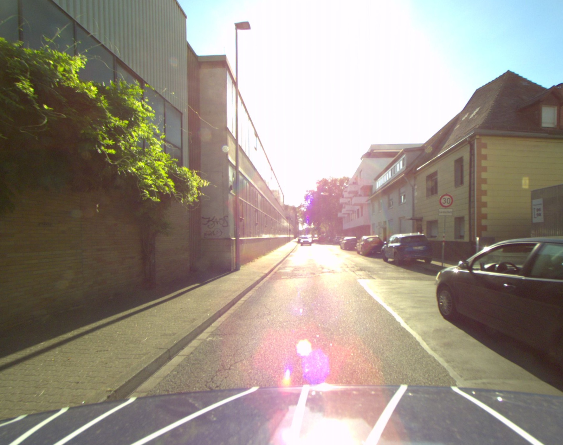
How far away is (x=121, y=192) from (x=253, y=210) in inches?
492

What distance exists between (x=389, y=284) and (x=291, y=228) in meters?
58.5

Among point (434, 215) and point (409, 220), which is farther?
point (409, 220)

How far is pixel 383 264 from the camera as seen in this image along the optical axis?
512 inches

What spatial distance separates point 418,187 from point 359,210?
2713 cm

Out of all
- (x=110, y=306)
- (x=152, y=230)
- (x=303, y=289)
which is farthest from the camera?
(x=303, y=289)

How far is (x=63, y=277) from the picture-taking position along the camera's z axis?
5.57 meters

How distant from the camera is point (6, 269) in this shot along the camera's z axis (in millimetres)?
4657

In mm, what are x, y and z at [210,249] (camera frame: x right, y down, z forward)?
(-2759, 1126, 11872)

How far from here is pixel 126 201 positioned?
275 inches

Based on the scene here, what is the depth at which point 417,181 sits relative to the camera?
65.7ft

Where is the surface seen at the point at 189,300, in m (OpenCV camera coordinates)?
(-2.20, 1.91, 7.14)

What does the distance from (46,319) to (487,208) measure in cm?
1553

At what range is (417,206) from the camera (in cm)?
2020

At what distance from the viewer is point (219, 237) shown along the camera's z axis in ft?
39.1

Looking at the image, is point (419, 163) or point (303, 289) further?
point (419, 163)

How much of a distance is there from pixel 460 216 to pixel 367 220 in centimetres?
2891

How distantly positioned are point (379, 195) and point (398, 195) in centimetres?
774

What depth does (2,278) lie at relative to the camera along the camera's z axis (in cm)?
458

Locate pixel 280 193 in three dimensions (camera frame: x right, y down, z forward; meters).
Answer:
(0.07, -3.91, 39.80)

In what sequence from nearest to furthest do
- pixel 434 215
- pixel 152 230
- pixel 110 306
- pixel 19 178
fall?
pixel 19 178, pixel 110 306, pixel 152 230, pixel 434 215

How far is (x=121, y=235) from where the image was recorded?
7141 mm

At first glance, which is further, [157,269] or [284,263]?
[284,263]
